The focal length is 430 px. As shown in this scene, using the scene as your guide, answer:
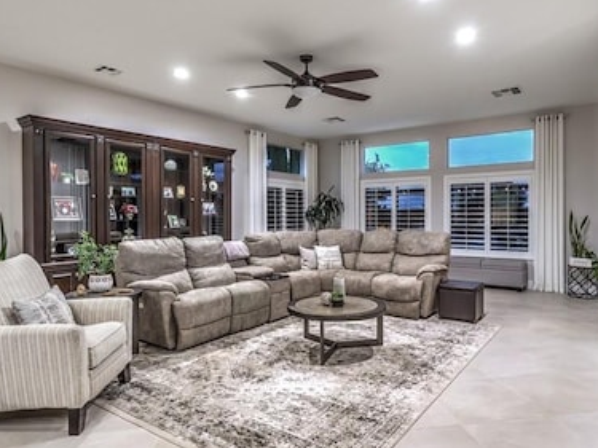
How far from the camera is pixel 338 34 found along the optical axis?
151 inches

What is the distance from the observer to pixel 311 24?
365 centimetres

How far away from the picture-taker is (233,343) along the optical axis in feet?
13.5

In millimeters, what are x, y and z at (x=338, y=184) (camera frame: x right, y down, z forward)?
(855, -843, 8951)

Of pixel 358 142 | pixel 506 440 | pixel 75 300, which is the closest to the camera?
pixel 506 440

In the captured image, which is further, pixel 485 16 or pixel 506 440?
pixel 485 16

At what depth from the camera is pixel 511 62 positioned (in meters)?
4.51

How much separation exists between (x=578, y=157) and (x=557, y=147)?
341mm

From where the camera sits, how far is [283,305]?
5105 mm

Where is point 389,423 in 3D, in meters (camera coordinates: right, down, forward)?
(0.54, 1.18, 2.50)

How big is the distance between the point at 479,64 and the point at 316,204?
483 centimetres

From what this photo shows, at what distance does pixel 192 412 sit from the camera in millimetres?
2698

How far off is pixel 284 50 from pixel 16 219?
343 centimetres

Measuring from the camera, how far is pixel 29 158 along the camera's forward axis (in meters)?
4.63

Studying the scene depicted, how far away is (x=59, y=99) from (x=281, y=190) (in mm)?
4231

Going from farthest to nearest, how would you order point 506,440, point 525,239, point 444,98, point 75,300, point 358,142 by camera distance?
point 358,142, point 525,239, point 444,98, point 75,300, point 506,440

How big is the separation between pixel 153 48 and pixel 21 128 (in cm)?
183

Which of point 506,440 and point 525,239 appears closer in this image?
point 506,440

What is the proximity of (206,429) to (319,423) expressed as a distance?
2.15 feet

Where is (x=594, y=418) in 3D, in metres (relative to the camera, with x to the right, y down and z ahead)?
(1.80, 1.18, 2.54)

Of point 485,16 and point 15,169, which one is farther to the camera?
point 15,169

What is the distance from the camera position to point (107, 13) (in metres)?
3.50

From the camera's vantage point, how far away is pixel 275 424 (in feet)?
8.22
